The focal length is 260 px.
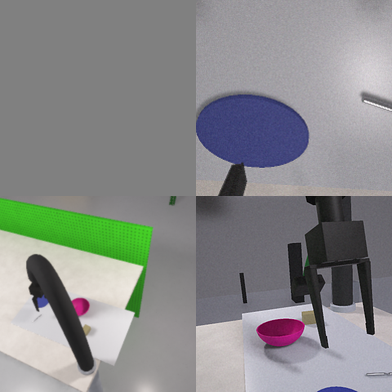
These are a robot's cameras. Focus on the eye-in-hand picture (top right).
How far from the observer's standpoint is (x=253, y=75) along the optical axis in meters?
0.173

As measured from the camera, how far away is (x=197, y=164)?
25.4cm

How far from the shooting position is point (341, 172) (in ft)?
0.836

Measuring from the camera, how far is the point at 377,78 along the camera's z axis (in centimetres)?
17.0

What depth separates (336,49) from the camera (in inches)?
6.15

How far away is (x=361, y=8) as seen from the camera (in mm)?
138

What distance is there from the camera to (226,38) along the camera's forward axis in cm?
15.5

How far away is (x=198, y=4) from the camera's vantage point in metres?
0.141
